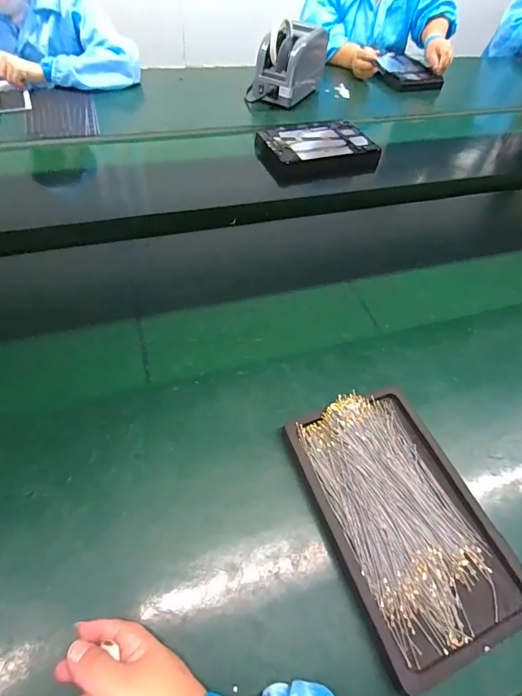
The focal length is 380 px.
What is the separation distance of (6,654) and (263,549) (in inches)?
8.72

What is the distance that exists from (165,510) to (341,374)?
26.4cm

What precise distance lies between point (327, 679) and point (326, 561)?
85 mm

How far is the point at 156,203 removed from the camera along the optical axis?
2.500ft

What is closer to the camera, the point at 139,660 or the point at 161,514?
the point at 139,660

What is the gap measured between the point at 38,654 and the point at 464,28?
2664mm

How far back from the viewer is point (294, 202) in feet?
2.29

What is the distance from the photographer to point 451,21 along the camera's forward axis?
3.673 ft

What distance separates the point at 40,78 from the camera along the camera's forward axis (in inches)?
33.51

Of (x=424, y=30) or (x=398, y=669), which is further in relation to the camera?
(x=424, y=30)

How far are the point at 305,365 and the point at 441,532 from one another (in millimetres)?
231

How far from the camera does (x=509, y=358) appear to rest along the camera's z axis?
53.7 cm

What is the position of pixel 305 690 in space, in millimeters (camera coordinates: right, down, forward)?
(32, 244, 270)

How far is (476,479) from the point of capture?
422 millimetres

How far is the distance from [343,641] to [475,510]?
181mm

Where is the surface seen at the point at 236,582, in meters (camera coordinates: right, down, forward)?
(-0.022, 0.217, 0.349)

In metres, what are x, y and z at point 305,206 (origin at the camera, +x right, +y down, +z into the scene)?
(0.084, -0.263, 0.705)

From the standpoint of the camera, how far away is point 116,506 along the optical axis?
1.242 ft

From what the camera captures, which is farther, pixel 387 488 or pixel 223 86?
pixel 223 86

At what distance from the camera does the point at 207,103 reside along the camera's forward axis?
107.3 cm

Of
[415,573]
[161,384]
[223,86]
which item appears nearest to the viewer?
[415,573]

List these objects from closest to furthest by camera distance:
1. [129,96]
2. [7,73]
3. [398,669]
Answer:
[398,669]
[7,73]
[129,96]

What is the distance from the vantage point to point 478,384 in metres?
0.51
